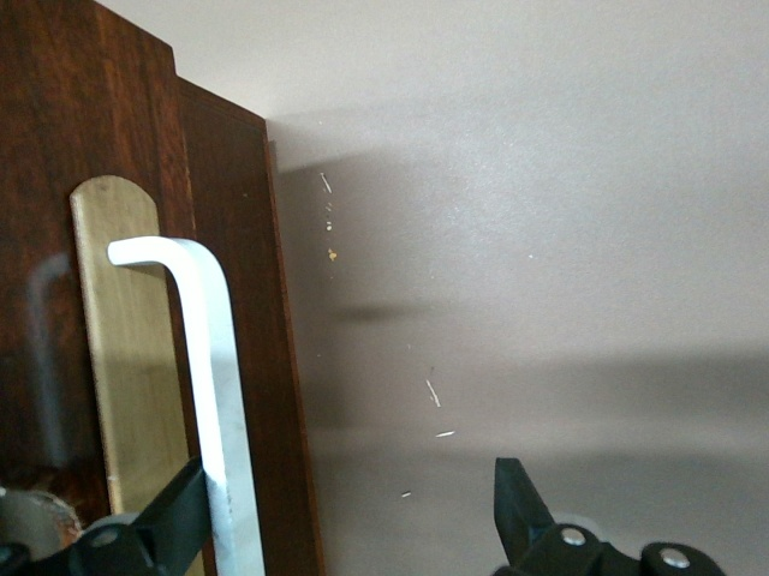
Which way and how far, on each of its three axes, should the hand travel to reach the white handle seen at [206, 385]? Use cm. 4.1cm left, 3.9cm up, 3.1cm back
